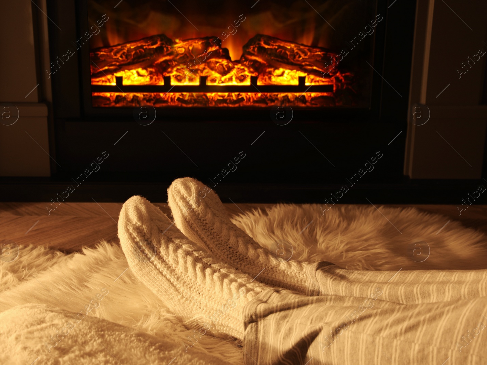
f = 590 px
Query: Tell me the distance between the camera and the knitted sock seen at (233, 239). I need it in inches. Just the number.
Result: 32.1
